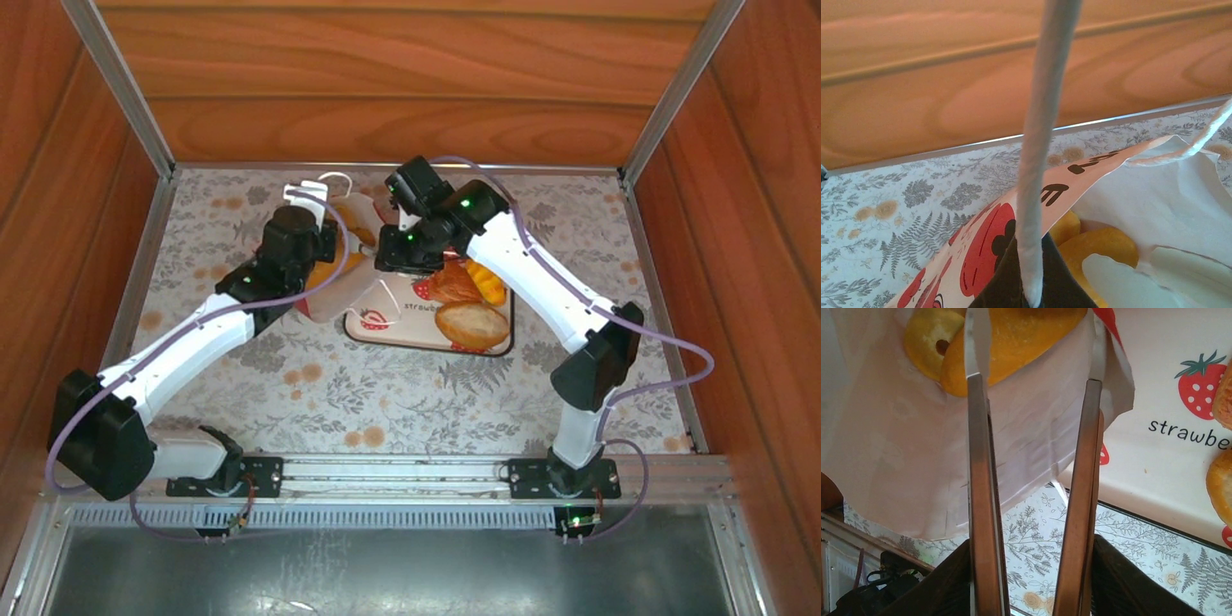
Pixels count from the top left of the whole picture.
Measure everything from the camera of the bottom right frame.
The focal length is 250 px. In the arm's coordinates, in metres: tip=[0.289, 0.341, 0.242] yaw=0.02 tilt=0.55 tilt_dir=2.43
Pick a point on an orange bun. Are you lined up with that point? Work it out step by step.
Orange bun: at (1013, 334)
Spot straight below the gripper: (1032, 548)
Error right in the picture ≈ -0.064 m
Error up in the picture ≈ 0.128 m
Picture right, in the arm's axes = (cos(yaw), sin(yaw)) = (cos(0.02), sin(0.02)) = (1.000, 0.020)
Picture up, in the arm's axes = (-sin(yaw), cos(yaw)) = (-0.020, 1.000)
Move = error right * picture right + error up * picture up = -0.064 * (1.000, 0.020) + 0.128 * (-0.020, 1.000) = (-0.067, 0.127) m
Target = tip + move = (0.289, 0.341) + (-0.067, 0.127) = (0.222, 0.468) m
Length of the move = sqrt((-0.067)^2 + 0.127^2) = 0.144 m
Lined up (within 0.02 m)? 0.144 >= 0.02, so no
